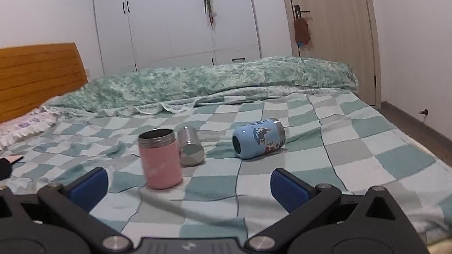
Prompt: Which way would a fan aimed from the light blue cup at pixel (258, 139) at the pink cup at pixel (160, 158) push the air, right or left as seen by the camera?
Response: left

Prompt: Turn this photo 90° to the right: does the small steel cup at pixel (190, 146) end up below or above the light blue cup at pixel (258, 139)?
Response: above

